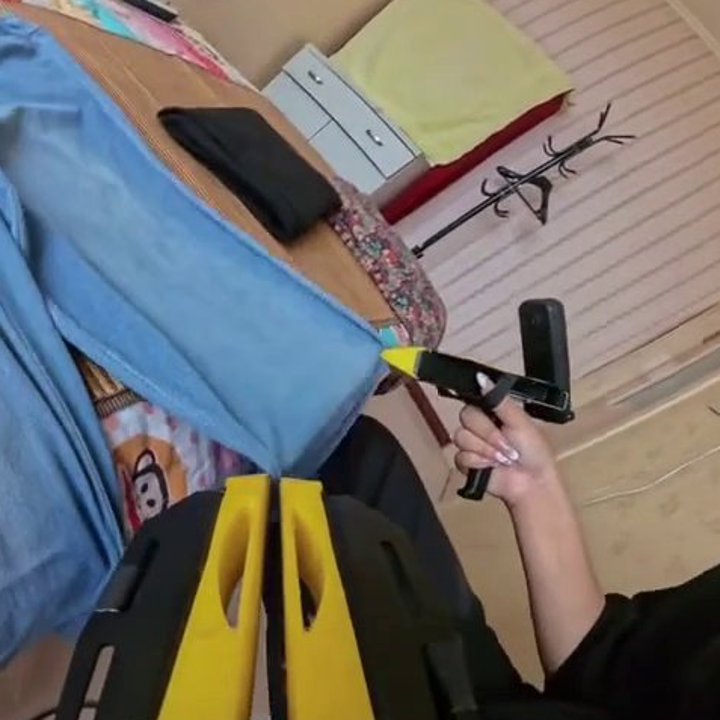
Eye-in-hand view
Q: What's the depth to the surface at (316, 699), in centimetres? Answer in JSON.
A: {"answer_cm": 5.3}
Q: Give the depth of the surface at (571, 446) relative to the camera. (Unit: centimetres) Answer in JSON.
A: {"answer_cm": 171.7}
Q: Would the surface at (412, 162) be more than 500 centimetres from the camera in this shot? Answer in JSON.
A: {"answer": false}
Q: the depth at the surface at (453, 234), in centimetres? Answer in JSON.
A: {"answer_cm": 244.3}
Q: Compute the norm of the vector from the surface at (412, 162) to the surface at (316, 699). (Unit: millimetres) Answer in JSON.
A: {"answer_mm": 2254}
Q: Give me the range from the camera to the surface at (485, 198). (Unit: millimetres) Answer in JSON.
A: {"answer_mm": 2282}
